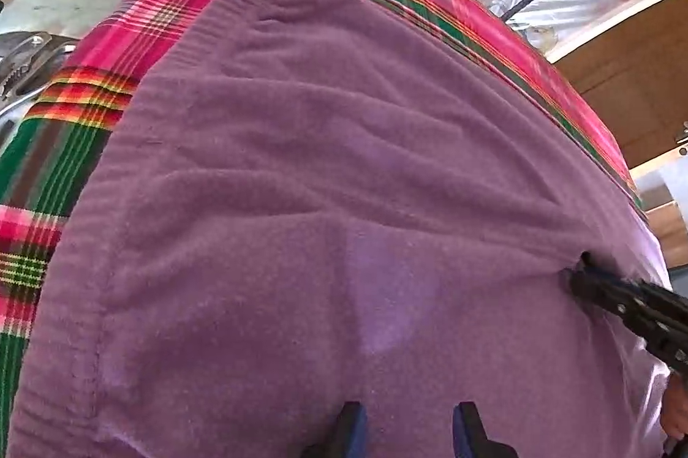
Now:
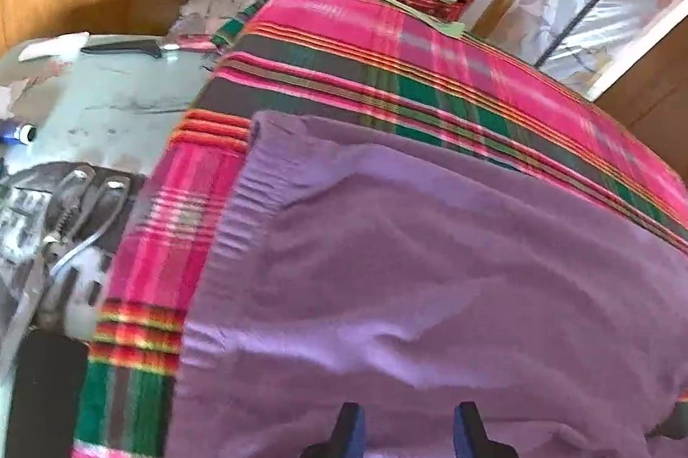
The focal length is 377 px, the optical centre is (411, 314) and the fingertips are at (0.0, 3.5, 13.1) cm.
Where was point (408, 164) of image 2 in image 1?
[380, 19]
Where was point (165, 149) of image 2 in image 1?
out of view
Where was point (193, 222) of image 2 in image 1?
[167, 20]
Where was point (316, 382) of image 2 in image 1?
[275, 142]
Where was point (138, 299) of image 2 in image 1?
[94, 65]
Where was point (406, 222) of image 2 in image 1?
[373, 58]
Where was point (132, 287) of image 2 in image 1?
[92, 57]
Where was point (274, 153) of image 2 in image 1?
out of view
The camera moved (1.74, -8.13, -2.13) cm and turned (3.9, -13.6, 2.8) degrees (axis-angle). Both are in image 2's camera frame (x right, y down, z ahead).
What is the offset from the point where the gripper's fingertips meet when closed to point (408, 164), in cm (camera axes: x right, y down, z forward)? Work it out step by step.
Same point in image 1: (380, 19)
Lens distortion: too large to triangulate
Depth by eye ≈ 21.6 cm
Right of the camera ≈ -0.2 cm
Down from the camera ≈ -9.2 cm
Offset = (right, down, depth) - fingertips = (-0.2, -9.2, 21.6) - (0.0, 3.5, 13.1) = (-0.2, -12.7, 8.5) cm
If I closed now, would that point be between the fingertips? no
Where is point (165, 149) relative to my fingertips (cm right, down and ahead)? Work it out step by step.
Same point in image 1: out of view, so can't triangulate
Depth by eye ≈ 17.1 cm
Right of the camera ≈ -14.4 cm
Down from the camera ≈ -9.7 cm
Offset = (right, down, depth) - fingertips = (-14.4, -9.7, 17.1) - (0.0, 3.5, 13.1) = (-14.4, -13.2, 4.0) cm
If I closed now, would that point be between the fingertips? no
